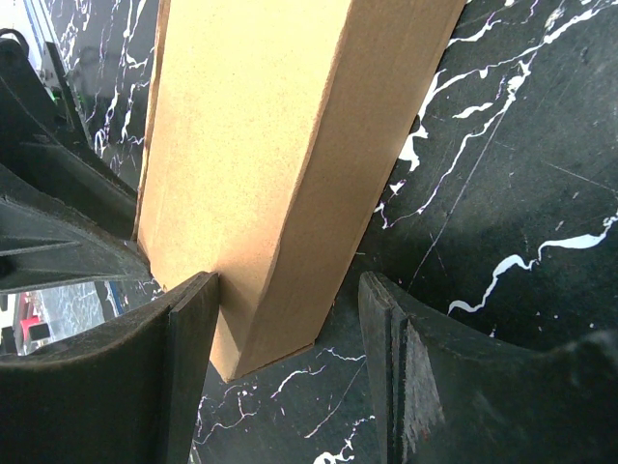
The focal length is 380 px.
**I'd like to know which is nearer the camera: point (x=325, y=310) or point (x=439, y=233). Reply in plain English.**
Point (x=439, y=233), by the look of it.

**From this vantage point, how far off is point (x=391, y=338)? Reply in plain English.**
Depth: 100 mm.

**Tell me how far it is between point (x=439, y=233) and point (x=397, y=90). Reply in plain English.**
Straight line: 51 mm.

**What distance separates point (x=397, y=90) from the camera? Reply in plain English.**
Looks like 121 mm.

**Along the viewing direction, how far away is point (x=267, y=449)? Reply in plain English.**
225 mm, roughly.

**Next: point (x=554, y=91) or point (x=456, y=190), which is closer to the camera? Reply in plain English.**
Point (x=554, y=91) is in front.

